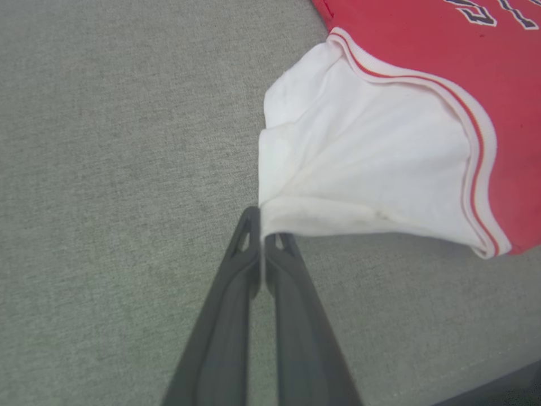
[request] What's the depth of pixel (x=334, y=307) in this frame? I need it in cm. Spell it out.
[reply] fourteen centimetres
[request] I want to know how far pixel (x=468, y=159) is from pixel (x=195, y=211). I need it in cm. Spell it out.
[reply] fifteen centimetres
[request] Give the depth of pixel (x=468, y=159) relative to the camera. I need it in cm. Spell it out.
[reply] fourteen centimetres
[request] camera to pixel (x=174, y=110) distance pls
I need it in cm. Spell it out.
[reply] seventeen centimetres
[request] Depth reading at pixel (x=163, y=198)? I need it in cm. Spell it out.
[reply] fifteen centimetres
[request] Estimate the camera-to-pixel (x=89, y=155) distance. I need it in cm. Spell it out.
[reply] sixteen centimetres
